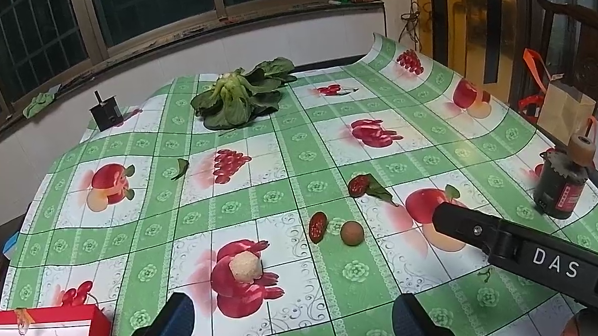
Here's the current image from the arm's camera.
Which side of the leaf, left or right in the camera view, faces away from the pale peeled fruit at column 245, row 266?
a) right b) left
a) right
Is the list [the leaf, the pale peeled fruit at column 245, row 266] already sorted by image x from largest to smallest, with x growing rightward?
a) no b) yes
b) yes
